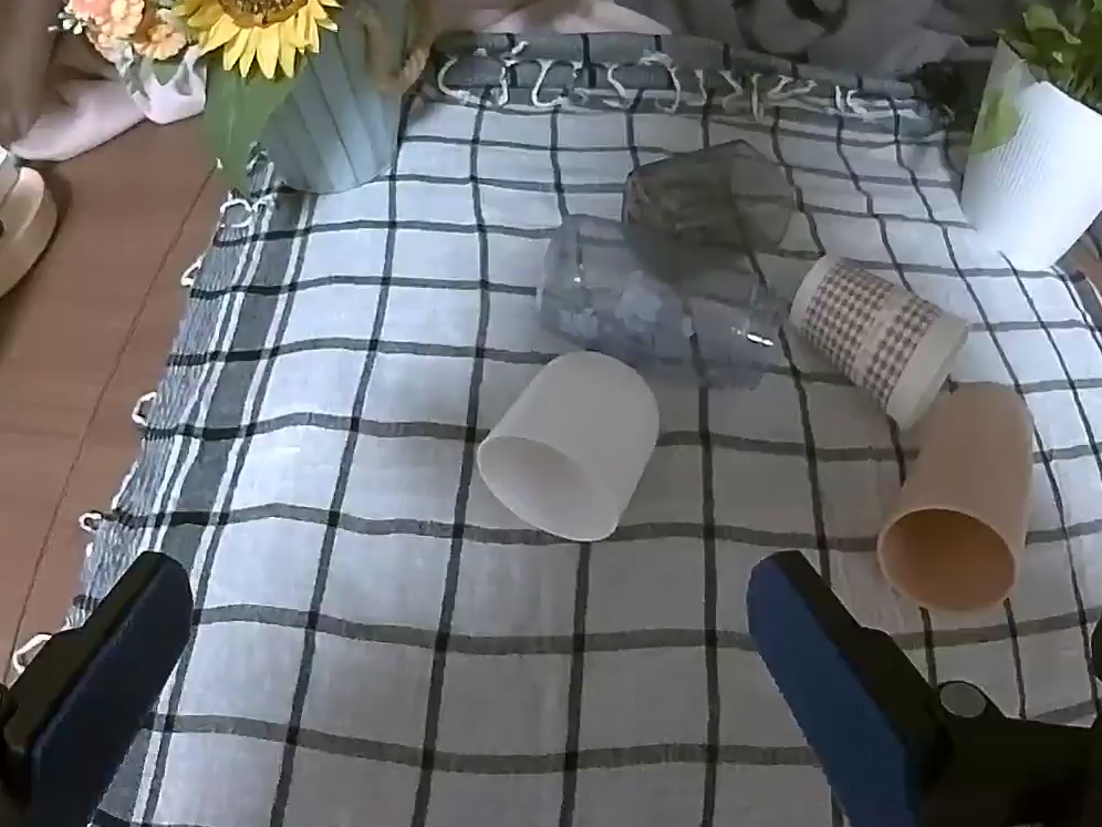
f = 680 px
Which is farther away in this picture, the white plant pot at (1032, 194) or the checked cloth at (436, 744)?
Farther: the white plant pot
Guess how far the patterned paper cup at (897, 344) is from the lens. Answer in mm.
The camera is 299mm from the patterned paper cup at (897, 344).
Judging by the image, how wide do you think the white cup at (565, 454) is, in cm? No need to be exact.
That'd be about 6cm.
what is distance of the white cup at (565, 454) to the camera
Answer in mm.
I'd say 263mm.
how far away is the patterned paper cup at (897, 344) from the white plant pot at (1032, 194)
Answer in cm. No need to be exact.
Estimated: 24cm.
